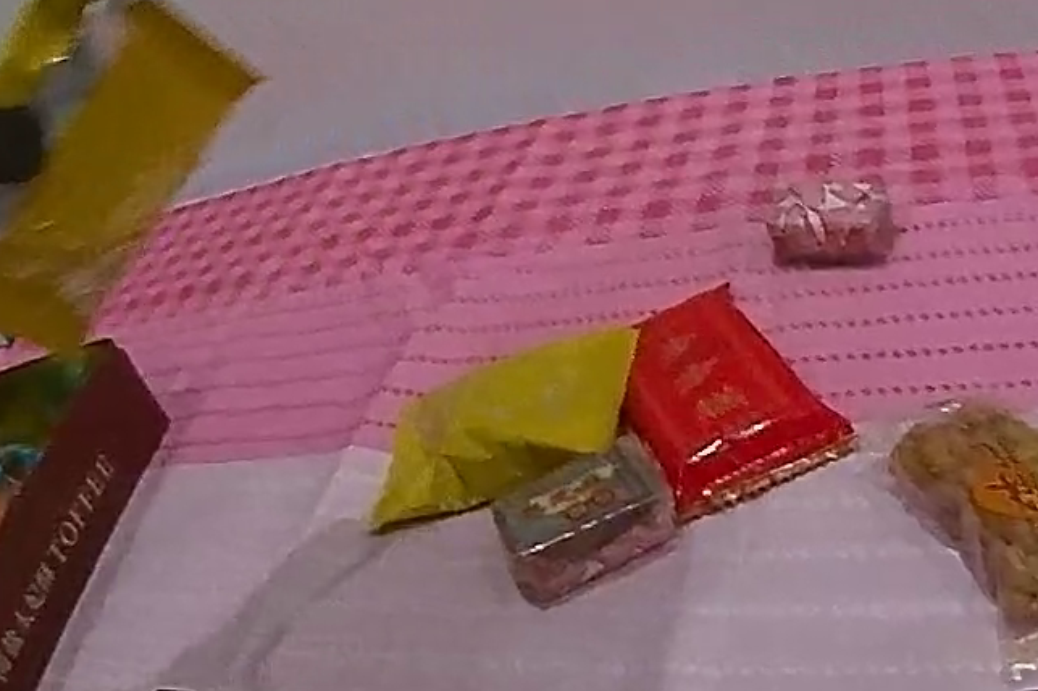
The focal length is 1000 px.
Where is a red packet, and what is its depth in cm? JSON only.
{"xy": [728, 404], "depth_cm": 32.4}
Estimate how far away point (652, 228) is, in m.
0.452
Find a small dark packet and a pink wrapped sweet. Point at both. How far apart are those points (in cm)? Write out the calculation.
Small dark packet: pixel (585, 531), depth ~ 28.9 cm
Pink wrapped sweet: pixel (828, 223), depth ~ 37.7 cm
Offset across the image ~ 14.4 cm
Depth offset = 37.7 - 28.9 = 8.8 cm
Total distance = sqrt(offset across the image**2 + depth offset**2) = sqrt(14.4**2 + 8.8**2) = 16.9 cm
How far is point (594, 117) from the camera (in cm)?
57.2
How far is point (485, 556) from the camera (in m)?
0.324
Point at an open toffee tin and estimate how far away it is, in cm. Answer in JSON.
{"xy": [75, 531], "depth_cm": 37.9}
